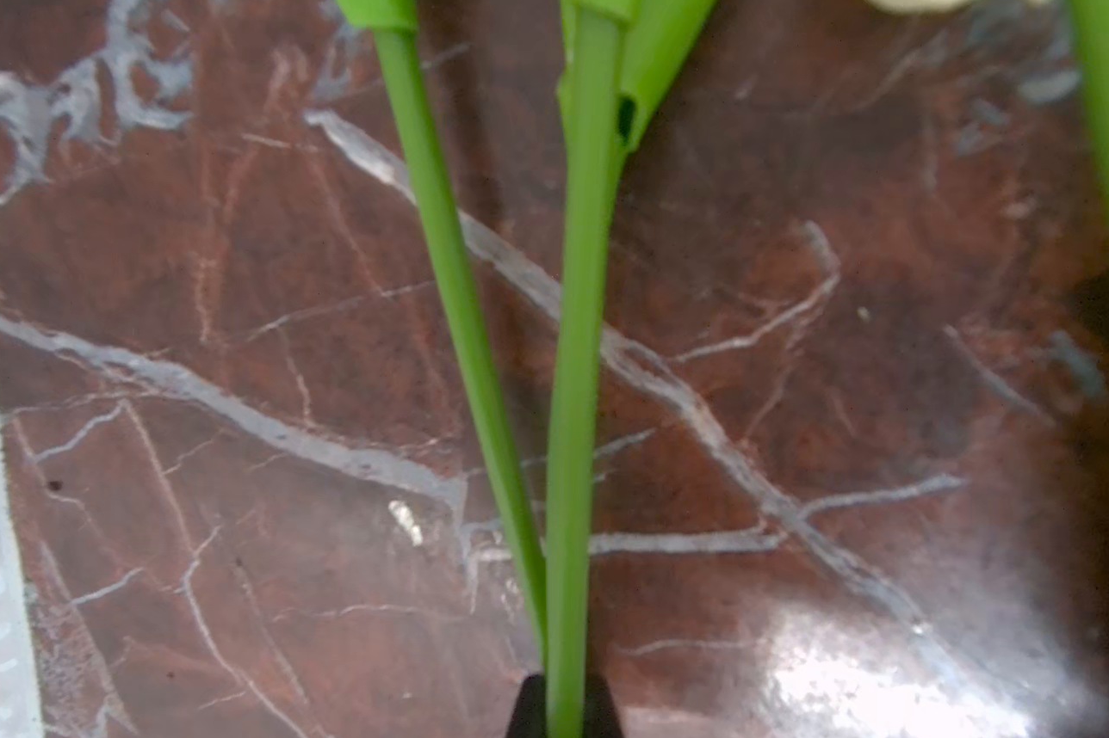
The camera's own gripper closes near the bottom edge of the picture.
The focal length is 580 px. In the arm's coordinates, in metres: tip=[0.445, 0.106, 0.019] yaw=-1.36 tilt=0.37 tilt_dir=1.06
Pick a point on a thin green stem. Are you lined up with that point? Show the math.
Thin green stem: at (598, 33)
Spot straight below the gripper: (576, 685)
Error right in the image ~ 0.009 m
Error up in the image ~ 0.089 m
Image right, in the arm's axes = (cos(yaw), sin(yaw)) = (cos(-1.36), sin(-1.36)) = (0.209, -0.978)
Image up, in the arm's axes = (-sin(yaw), cos(yaw)) = (0.978, 0.209)
Move = error right * image right + error up * image up = 0.009 * (0.209, -0.978) + 0.089 * (0.978, 0.209) = (0.089, 0.010) m
Goal = tip + move = (0.445, 0.106) + (0.089, 0.010) = (0.534, 0.116) m
Distance to move = sqrt(0.089**2 + 0.010**2) = 0.090 m
Lined up (within 0.02 m)? 0.090 >= 0.02, so no
